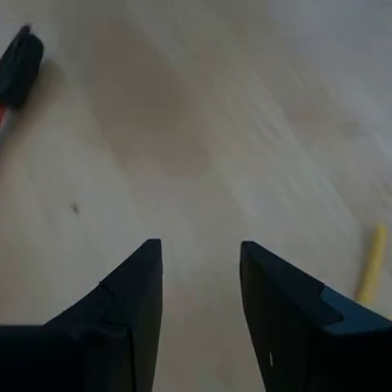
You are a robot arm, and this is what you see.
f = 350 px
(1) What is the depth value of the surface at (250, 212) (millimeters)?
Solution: About 173 mm
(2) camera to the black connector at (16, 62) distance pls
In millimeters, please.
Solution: About 177 mm
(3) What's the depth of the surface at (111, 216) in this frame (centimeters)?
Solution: About 17.1 cm
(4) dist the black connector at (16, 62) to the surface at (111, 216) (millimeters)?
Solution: About 96 mm
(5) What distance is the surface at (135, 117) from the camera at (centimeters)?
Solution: About 18.9 cm
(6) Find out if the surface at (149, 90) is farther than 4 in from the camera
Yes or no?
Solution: Yes
